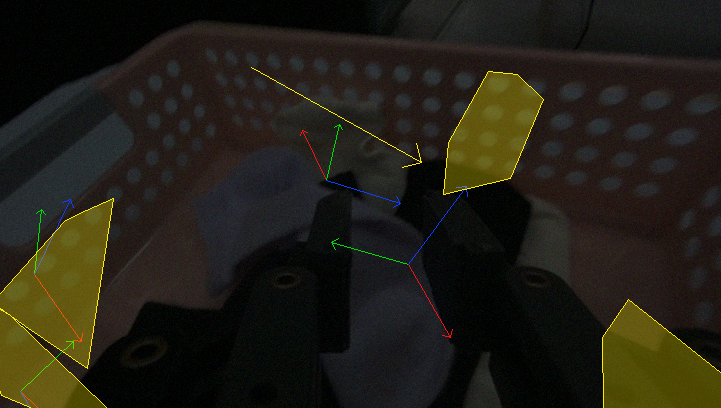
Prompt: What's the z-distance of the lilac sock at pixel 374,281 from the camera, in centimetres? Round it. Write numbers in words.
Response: Fourteen centimetres

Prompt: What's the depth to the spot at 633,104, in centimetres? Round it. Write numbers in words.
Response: Fifteen centimetres

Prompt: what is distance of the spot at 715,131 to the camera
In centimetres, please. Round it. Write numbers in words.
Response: Fourteen centimetres

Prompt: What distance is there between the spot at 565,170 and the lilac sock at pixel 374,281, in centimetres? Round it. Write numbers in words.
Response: Twelve centimetres

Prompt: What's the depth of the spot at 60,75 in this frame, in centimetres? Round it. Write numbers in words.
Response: One hundred three centimetres

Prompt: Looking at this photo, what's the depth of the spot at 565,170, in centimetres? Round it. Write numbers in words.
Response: Eighteen centimetres

